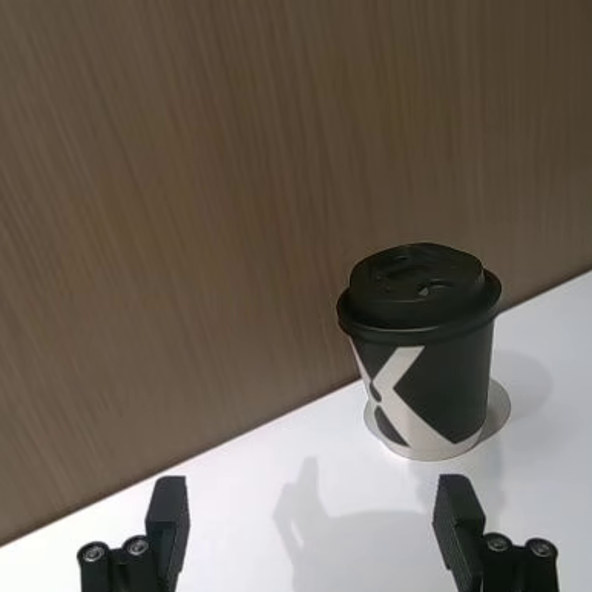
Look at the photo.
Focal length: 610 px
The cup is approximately 7.4cm in width.
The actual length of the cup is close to 12.3cm.
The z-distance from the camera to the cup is 29.6cm.
